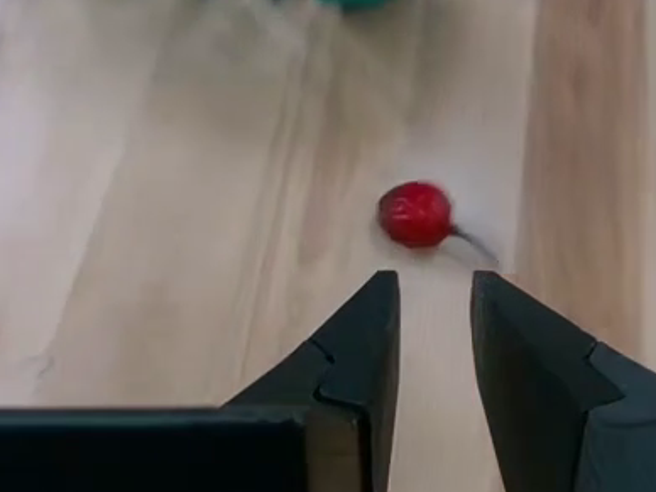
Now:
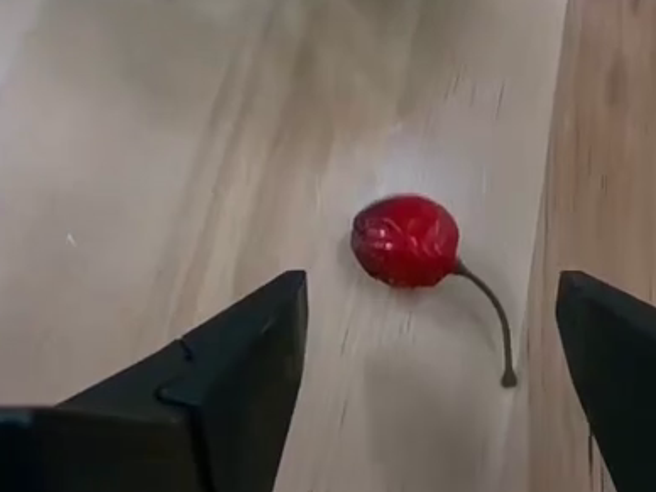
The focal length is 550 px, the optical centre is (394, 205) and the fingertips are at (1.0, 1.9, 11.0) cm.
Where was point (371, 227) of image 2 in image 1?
[391, 206]
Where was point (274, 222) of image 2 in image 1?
[323, 210]
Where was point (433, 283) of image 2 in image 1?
[438, 243]
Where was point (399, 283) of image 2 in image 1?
[415, 244]
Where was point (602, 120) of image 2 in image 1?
[570, 114]
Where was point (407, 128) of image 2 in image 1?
[414, 135]
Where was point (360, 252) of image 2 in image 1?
[385, 225]
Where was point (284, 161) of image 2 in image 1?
[326, 169]
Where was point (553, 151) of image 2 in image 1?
[530, 140]
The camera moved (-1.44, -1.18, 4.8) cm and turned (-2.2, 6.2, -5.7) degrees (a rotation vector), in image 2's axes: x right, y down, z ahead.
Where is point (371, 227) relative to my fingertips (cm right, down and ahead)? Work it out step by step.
Match in image 1: (391, 206)
Lens distortion: small
Corrected for the turn = (391, 206) rotated by (2.2, -6.2, 5.7) degrees = (332, 182)
Shift in y = 182 − 227 = -45 px
Pixels from centre = 182 − 205 = -23 px
Depth = (focal length × move down − pixels from centre × move ahead) ÷ shift = (550 × (-1.18) − (-23) × 4.8) ÷ (-45) = (-649 − (-110.4)) ÷ (-45) = -538.6 ÷ (-45) = 12.0 cm
Right of the camera = (x − centre x) × depth ÷ focal length = (371 − 394) × 12.0 ÷ 550 = -0.5 cm
Down from the camera = (y − centre y) × depth ÷ focal length = (227 − 205) × 12.0 ÷ 550 = 0.5 cm
From the fingertips = (right, down, depth) − fingertips = (-0.5, 0.5, 12.0) − (1.0, 1.9, 11.0) = (-1.5, -1.4, 1.0) cm
Between the fingers? maybe
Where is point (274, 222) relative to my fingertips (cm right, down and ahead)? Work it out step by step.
Match in image 1: (323, 210)
Lens distortion: small
Corrected for the turn = (323, 210) rotated by (2.2, -6.2, 5.7) degrees = (262, 179)
Shift in y = 179 − 222 = -43 px
Pixels from centre = 179 − 205 = -26 px
Depth = (focal length × move down − pixels from centre × move ahead) ÷ shift = (550 × (-1.18) − (-26) × 4.8) ÷ (-43) = (-649 − (-124.8)) ÷ (-43) = -524.2 ÷ (-43) = 12.2 cm
Right of the camera = (x − centre x) × depth ÷ focal length = (274 − 394) × 12.2 ÷ 550 = -2.7 cm
Down from the camera = (y − centre y) × depth ÷ focal length = (222 − 205) × 12.2 ÷ 550 = 0.4 cm
From the fingertips = (right, down, depth) − fingertips = (-2.7, 0.4, 12.2) − (1.0, 1.9, 11.0) = (-3.7, -1.5, 1.2) cm
Between the fingers? no
